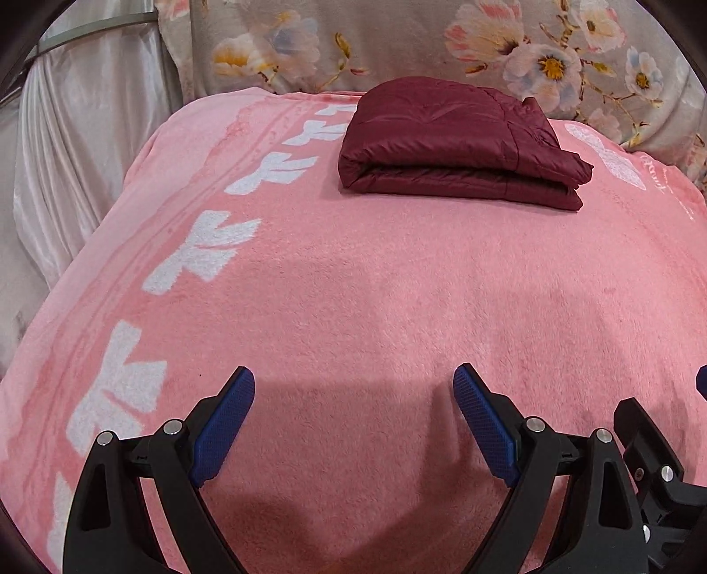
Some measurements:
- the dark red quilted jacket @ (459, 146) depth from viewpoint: 7.5 in.
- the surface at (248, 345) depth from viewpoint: 5.8 in.
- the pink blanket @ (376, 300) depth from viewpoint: 6.3 in.
